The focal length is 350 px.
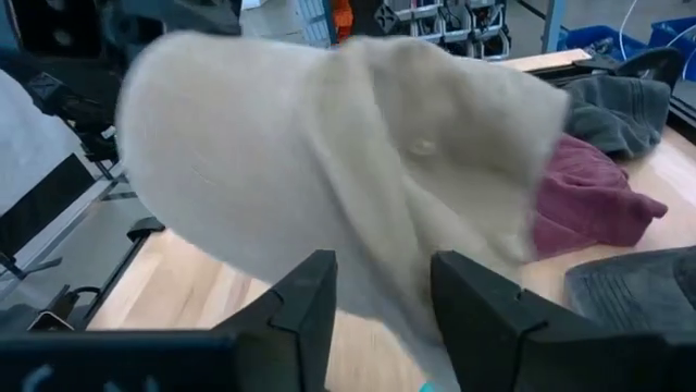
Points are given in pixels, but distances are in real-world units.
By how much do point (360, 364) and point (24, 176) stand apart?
2.457m

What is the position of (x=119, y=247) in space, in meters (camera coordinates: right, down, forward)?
(-1.209, 0.259, 1.829)

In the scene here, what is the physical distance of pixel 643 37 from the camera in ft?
7.571

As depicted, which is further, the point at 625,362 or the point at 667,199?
the point at 667,199

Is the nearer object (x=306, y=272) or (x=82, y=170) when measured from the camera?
(x=306, y=272)

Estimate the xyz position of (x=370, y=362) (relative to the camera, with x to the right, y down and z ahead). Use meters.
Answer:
(0.017, 0.139, 0.298)

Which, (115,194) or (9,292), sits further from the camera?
(115,194)

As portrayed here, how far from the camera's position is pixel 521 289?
7.6 cm

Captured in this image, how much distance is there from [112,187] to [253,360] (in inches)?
111.18

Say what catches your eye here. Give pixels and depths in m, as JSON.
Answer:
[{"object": "beige cap", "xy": [338, 163], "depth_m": 0.109}]

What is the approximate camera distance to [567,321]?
0.201ft

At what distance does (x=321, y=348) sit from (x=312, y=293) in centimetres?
1.6

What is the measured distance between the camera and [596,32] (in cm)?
243.9

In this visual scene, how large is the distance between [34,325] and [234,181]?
0.359m

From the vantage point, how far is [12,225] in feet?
6.111

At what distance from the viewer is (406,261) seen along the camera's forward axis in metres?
0.107

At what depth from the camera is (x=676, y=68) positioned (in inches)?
20.63

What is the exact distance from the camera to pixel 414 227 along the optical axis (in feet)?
0.364
